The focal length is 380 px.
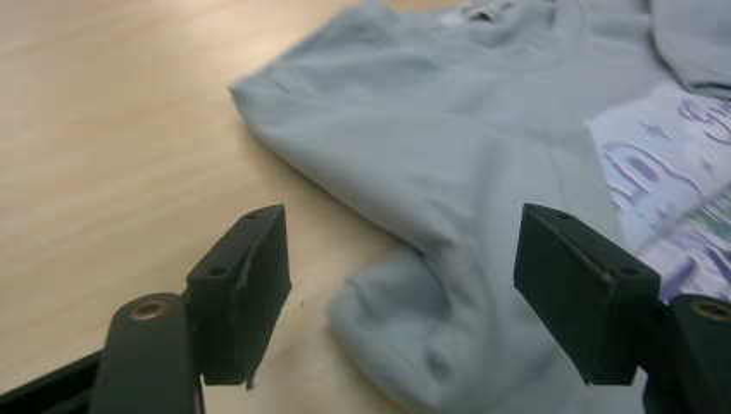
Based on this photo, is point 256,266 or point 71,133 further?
point 71,133

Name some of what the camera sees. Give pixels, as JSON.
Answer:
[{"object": "folded sleeve", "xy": [414, 344]}]

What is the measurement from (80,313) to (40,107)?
112mm

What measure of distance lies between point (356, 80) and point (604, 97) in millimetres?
136

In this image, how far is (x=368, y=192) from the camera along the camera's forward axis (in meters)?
0.126

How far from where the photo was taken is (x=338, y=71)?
0.192m

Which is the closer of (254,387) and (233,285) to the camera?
(233,285)

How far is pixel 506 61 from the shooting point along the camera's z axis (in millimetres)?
219

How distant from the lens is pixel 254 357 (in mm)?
71

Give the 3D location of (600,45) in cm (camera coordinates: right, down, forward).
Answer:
(14.9, -10.2, 23.5)

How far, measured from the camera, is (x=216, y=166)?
0.163 meters

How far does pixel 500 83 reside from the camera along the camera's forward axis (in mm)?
207

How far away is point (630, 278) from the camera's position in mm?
64

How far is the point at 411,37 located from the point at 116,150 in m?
0.167

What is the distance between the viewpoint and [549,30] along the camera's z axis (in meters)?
0.242

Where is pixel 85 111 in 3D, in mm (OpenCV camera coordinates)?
(-132, -45, 175)

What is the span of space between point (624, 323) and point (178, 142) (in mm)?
173
